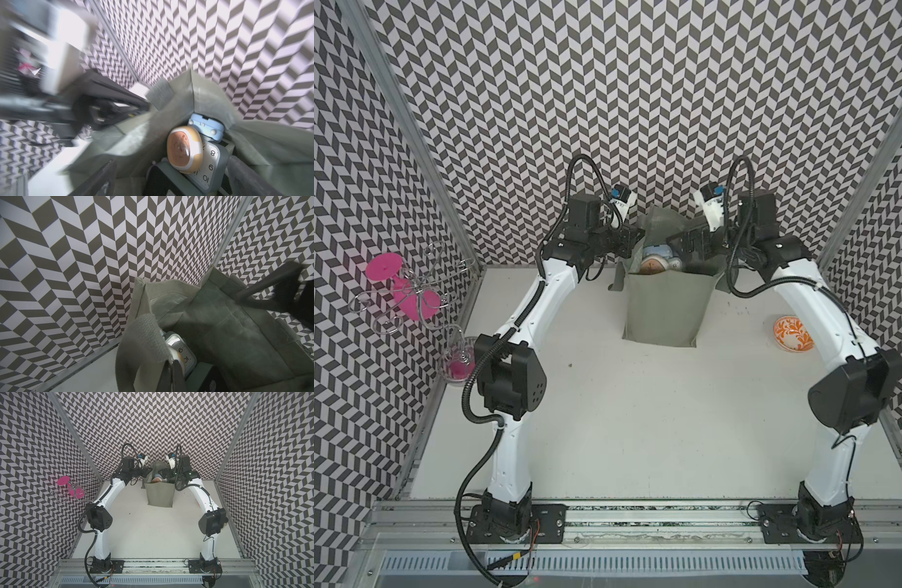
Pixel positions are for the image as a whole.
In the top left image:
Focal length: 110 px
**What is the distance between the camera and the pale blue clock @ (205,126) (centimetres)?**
19.6

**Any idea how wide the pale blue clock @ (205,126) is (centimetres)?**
3.1

